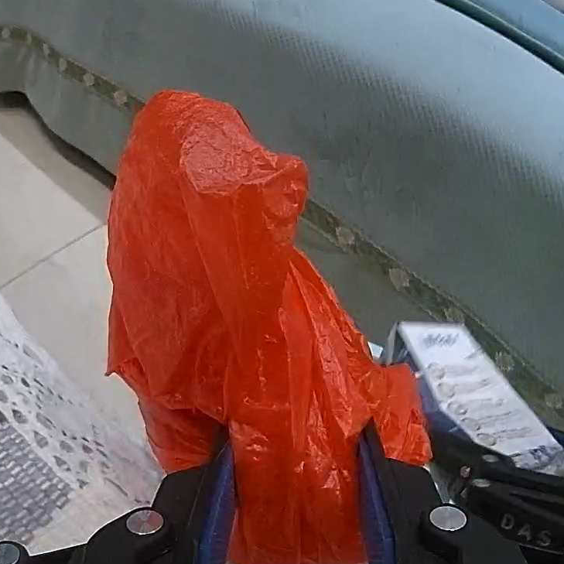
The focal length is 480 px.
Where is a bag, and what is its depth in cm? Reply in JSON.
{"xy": [227, 329], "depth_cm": 10.7}
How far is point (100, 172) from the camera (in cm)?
81.6
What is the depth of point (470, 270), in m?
0.51
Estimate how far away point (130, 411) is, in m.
0.56
